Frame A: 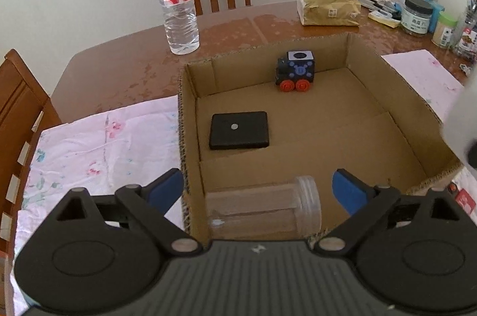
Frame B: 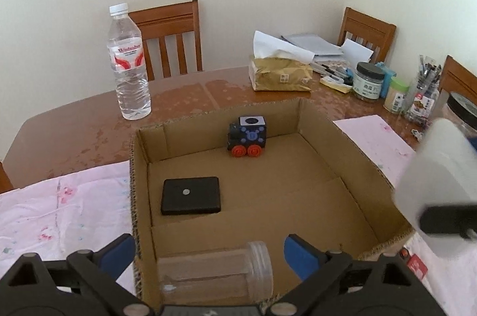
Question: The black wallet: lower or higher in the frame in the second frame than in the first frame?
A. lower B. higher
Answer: A.

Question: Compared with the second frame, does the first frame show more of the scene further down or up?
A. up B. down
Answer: B.

